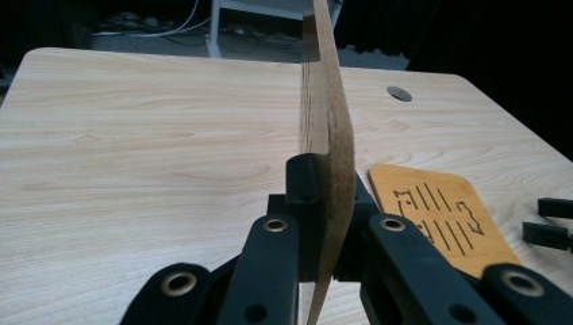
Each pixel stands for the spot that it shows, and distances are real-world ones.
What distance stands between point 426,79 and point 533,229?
375 mm

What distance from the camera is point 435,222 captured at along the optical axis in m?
0.313

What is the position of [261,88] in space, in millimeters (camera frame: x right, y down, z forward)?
(-34, -106, 424)

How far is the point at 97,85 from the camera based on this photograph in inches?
13.52

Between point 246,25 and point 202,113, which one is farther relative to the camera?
point 246,25

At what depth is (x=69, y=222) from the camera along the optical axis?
8.91 inches

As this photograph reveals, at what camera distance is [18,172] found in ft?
0.801

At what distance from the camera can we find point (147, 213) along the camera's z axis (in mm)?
248

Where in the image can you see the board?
(327, 136)

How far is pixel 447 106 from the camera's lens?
21.25 inches

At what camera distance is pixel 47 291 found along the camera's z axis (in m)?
0.192

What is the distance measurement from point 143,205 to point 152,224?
21mm

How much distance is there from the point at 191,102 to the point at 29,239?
21.3 cm

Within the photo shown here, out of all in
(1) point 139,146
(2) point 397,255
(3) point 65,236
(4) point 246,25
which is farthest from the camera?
(4) point 246,25

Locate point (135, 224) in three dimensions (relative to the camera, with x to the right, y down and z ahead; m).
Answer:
(-0.123, 0.051, 0.239)

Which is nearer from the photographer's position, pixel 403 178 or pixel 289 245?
pixel 289 245

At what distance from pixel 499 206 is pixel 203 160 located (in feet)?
1.210

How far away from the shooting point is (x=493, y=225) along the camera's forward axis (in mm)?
333
